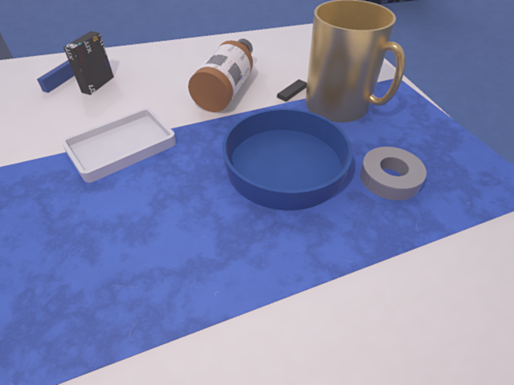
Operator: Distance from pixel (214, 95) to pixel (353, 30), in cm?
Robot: Roughly 19.4cm
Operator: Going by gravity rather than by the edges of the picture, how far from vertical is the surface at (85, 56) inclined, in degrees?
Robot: Roughly 0 deg
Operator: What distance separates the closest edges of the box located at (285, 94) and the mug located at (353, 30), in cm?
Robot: Roughly 1.4cm
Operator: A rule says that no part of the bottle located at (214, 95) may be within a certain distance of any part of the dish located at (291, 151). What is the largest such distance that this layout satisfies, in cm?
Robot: Roughly 5.1cm
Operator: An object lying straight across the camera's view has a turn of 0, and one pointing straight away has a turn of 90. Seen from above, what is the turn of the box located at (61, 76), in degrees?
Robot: Roughly 67 deg
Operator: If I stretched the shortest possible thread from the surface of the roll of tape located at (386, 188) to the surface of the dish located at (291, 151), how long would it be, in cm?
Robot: Roughly 1.6cm
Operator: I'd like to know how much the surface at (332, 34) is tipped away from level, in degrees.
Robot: Roughly 90 deg
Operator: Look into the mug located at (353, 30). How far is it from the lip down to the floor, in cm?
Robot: Roughly 12.0cm
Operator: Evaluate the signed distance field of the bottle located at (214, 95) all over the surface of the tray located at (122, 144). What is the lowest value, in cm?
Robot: Roughly 5.6cm
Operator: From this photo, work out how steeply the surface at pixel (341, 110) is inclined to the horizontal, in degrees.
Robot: Roughly 88 deg
